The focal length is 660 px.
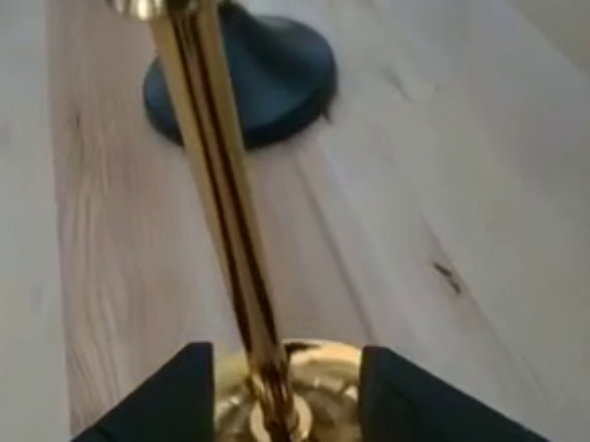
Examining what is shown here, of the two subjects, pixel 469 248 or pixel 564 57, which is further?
pixel 564 57

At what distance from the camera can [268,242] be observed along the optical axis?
7.40 inches

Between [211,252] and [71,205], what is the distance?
5.3cm

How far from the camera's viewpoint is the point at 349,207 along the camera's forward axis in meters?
0.193

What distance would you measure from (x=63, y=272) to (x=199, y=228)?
42 millimetres

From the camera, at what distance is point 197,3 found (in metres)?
0.069

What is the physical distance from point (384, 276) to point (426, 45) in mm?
102

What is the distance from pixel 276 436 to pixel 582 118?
5.44 inches

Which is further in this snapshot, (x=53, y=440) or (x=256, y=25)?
(x=256, y=25)

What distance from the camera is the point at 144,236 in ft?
0.636

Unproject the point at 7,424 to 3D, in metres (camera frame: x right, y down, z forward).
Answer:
(-0.072, 0.051, 0.156)

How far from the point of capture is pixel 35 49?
27.3cm

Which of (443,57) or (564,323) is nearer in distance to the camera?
(564,323)

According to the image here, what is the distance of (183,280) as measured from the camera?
0.594ft

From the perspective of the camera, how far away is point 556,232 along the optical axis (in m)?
0.180

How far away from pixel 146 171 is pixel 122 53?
0.074 meters

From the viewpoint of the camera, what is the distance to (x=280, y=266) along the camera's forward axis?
182 millimetres

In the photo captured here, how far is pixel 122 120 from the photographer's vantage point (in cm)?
23.3

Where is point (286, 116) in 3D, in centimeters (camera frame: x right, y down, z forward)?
(-0.3, -3.3, 21.3)

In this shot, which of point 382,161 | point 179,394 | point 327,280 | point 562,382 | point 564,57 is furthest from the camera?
point 564,57

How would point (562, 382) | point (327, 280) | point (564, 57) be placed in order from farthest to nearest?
point (564, 57), point (327, 280), point (562, 382)

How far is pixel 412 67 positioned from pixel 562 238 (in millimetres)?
84

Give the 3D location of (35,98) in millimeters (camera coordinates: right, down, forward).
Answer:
(-100, -47, 249)
